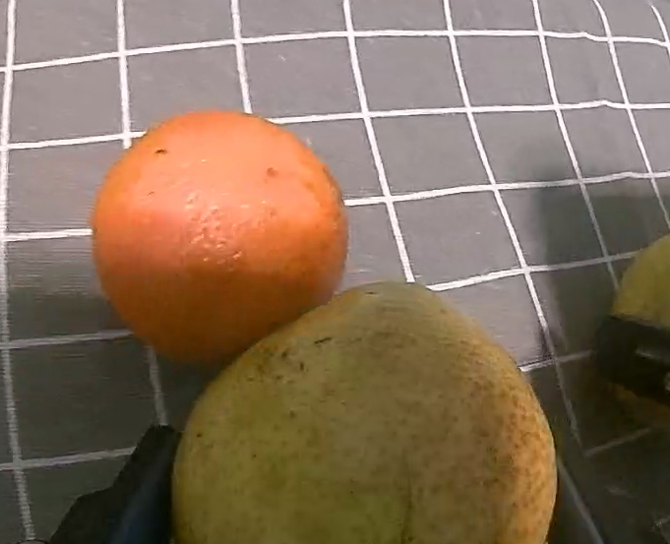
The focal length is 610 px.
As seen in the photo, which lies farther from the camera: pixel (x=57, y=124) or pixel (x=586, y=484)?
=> Pixel (x=57, y=124)
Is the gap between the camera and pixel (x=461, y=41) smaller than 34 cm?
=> Yes
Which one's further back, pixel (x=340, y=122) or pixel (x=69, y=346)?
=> Pixel (x=340, y=122)
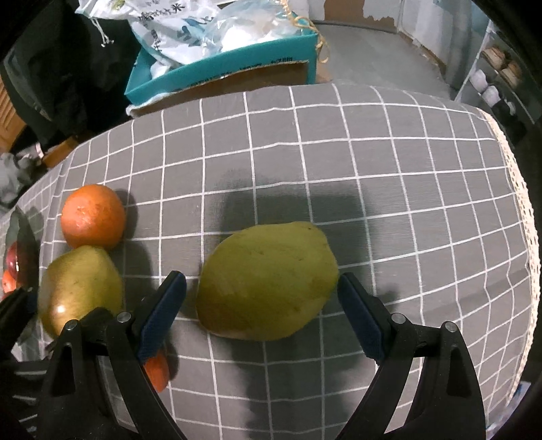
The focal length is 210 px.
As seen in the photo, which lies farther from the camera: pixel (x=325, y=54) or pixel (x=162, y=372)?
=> Pixel (x=325, y=54)
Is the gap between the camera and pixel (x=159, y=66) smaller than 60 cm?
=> Yes
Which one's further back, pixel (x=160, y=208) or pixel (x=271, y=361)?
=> Pixel (x=160, y=208)
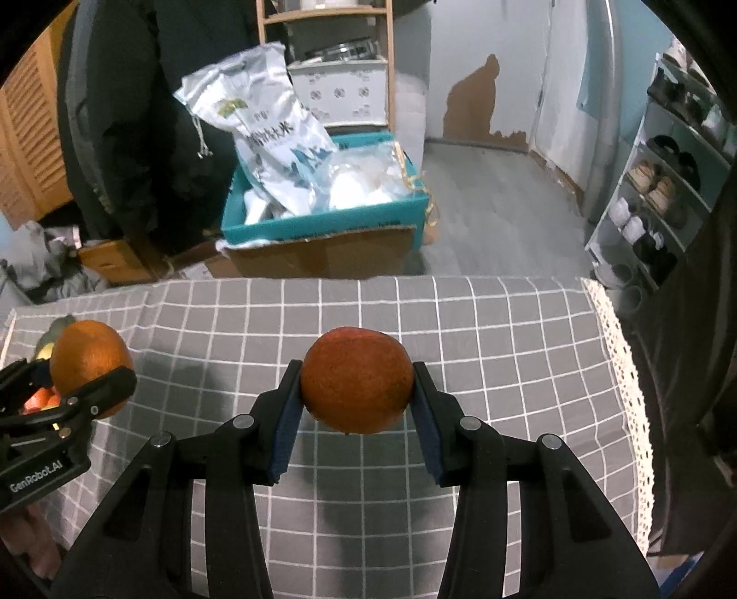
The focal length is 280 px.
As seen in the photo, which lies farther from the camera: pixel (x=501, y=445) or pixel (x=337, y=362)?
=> Pixel (x=337, y=362)
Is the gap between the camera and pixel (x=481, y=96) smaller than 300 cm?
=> Yes
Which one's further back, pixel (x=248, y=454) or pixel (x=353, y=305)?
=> Pixel (x=353, y=305)
